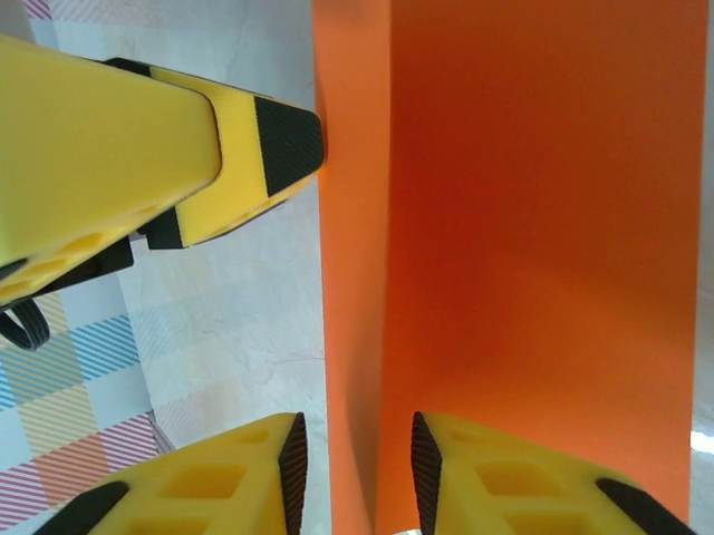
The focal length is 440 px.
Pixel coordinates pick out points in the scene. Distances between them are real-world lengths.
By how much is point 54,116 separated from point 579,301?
109 millimetres

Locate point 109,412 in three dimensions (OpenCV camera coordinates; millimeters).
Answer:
(-395, 235, 710)

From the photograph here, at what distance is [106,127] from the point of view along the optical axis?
0.228 feet

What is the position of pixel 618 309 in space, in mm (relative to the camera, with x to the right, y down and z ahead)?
(62, 9, 102)

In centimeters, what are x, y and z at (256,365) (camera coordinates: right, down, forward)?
(-6.6, 6.6, 30.2)

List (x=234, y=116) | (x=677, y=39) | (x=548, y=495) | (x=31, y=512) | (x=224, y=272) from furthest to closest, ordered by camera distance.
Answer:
(x=31, y=512) → (x=224, y=272) → (x=234, y=116) → (x=677, y=39) → (x=548, y=495)

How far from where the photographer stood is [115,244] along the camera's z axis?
0.145m

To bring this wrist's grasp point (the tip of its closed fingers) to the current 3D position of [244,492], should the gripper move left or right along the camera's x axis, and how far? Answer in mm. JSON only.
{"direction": "left", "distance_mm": 16}

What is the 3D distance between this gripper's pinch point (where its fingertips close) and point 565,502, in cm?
4.5

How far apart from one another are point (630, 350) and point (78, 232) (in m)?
0.117

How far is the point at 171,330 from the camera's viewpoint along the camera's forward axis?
46.6cm

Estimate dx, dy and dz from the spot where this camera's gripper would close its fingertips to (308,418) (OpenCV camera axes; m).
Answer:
(-0.027, 0.053, 0.166)

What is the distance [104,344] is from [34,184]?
730 millimetres

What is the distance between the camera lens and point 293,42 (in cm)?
18.2

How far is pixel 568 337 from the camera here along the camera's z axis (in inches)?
4.08

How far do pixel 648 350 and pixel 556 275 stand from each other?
28mm

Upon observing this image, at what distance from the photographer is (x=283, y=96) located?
0.649 ft

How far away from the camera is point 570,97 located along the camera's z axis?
0.309 feet

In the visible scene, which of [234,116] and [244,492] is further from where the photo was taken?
[234,116]

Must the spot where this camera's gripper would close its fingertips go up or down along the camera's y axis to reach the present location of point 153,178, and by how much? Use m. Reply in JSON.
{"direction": "up", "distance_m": 0.050}

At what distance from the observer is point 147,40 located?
31.4 cm

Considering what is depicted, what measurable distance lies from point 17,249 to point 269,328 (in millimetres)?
209

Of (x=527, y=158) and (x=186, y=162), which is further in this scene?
(x=527, y=158)

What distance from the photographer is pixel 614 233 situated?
0.324 ft

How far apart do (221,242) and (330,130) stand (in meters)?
0.192

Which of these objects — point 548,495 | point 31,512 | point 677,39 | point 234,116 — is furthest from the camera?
point 31,512

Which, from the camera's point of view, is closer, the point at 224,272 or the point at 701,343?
the point at 701,343
